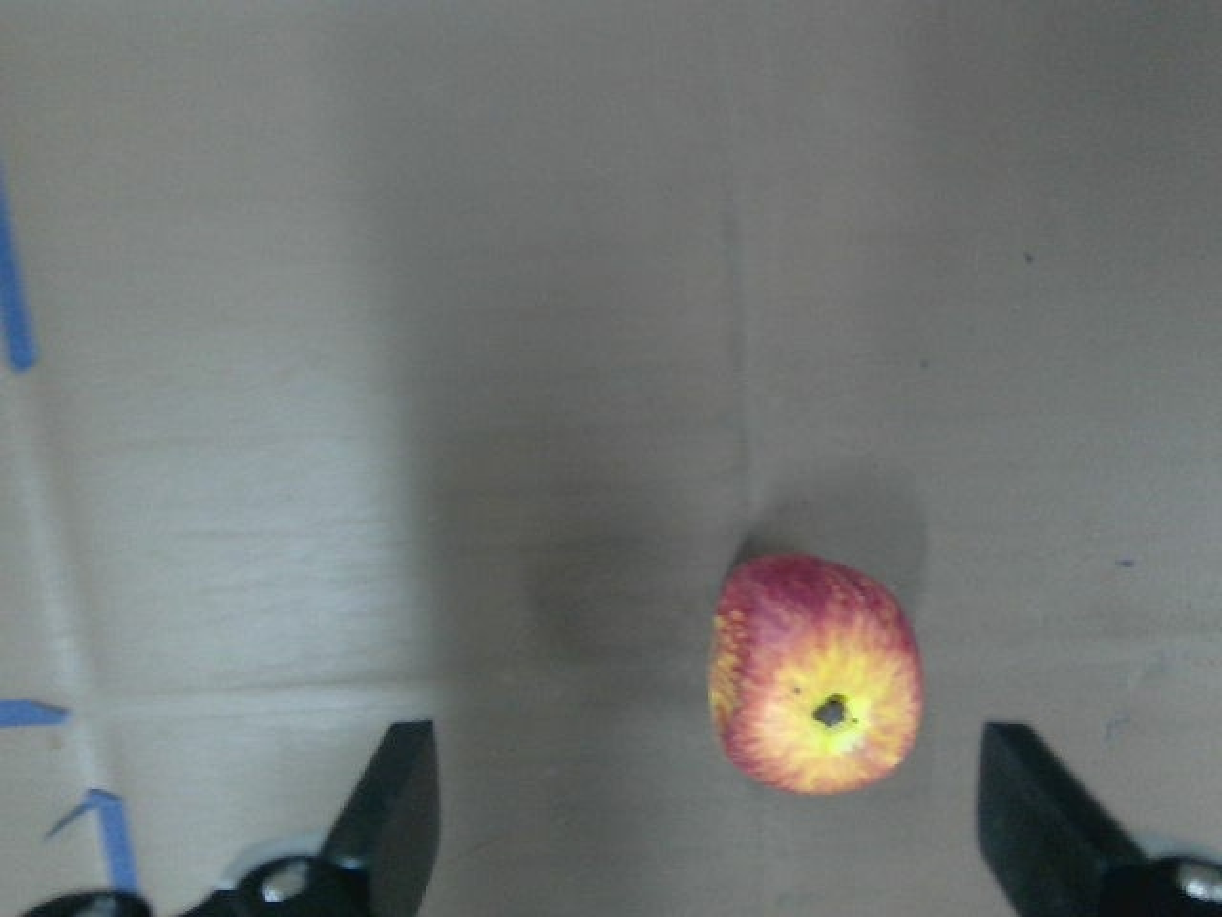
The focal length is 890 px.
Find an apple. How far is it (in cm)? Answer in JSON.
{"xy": [816, 696], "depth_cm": 20.4}
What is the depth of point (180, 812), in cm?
26.4
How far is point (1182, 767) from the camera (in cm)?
27.4
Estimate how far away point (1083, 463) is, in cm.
25.5
